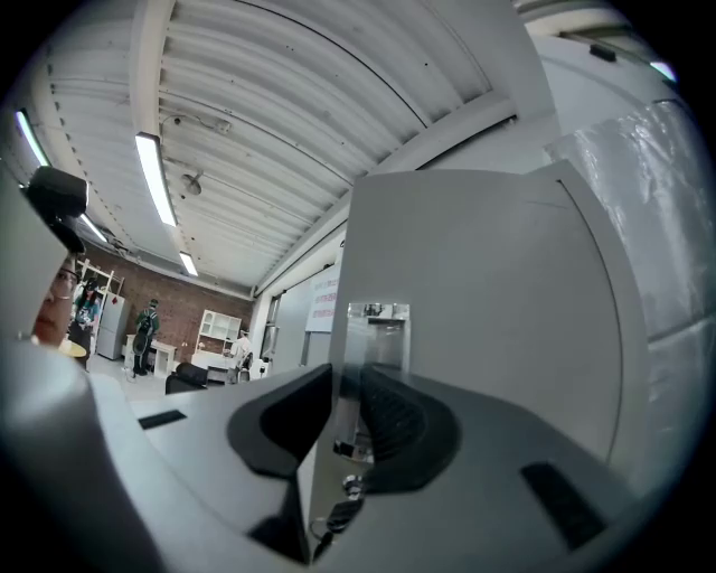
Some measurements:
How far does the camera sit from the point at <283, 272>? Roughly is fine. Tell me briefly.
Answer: From where the picture was taken, the point at <283, 272> is about 269 centimetres away.
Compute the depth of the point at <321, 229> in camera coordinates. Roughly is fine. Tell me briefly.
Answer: The distance from the camera to the point at <321, 229> is 163 centimetres.
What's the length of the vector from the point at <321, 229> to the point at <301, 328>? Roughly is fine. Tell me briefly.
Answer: The point at <321, 229> and the point at <301, 328> sit about 135 centimetres from each other.
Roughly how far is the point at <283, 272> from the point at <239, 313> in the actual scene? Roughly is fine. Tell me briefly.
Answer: The distance from the point at <283, 272> to the point at <239, 313> is 241 centimetres.
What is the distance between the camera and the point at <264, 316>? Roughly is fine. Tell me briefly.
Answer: The camera is separated from the point at <264, 316> by 371 centimetres.
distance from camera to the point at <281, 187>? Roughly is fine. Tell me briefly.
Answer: From the lens, the point at <281, 187> is about 136 centimetres away.
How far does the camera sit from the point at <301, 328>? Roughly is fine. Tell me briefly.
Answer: From the viewpoint of this photo, the point at <301, 328> is 48 centimetres away.
